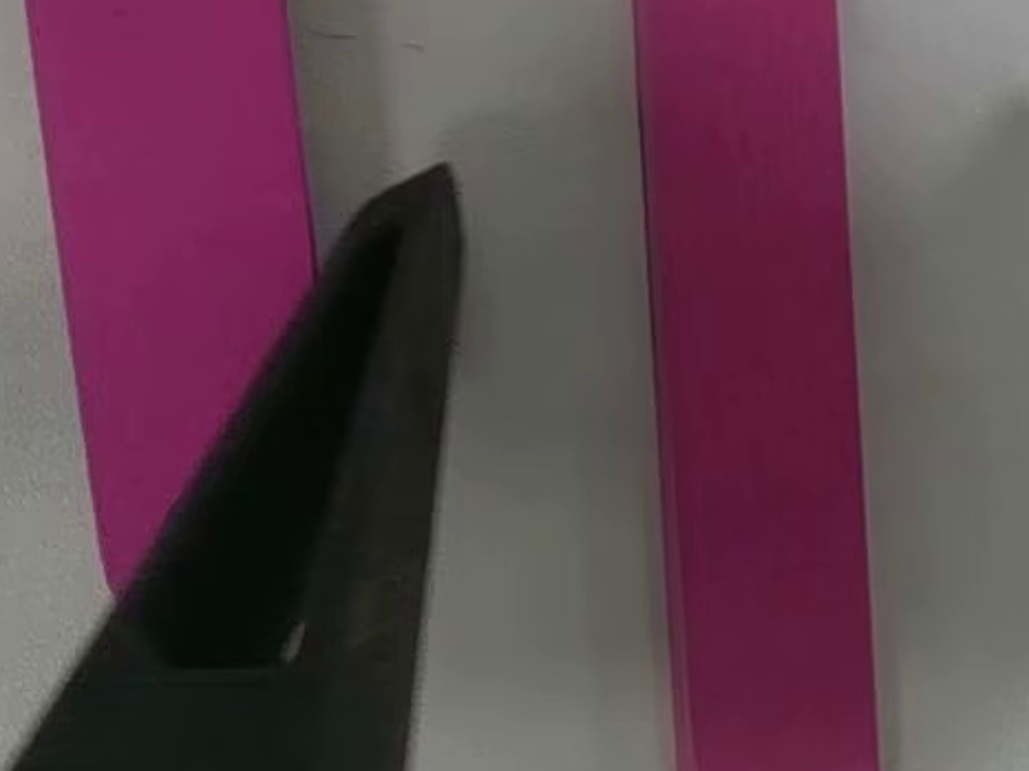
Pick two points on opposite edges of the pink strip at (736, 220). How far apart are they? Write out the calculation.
Actual size ≈ 1.9 cm
Edges: (645, 226), (850, 214)
Size in the image = √((850 − 645)² + (226 − 214)²) = 205 px
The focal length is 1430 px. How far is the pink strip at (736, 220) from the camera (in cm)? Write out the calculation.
Distance = focal length × actual size / size in the image = 1430 × 1.9 / 205 = 13.3 cm
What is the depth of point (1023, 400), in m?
0.142
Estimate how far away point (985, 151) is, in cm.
14.1
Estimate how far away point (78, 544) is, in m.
0.123
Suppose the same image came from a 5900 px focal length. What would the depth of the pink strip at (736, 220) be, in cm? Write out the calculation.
Distance = focal length × actual size / size in the image = 5900 × 1.9 / 205 = 54.7 cm
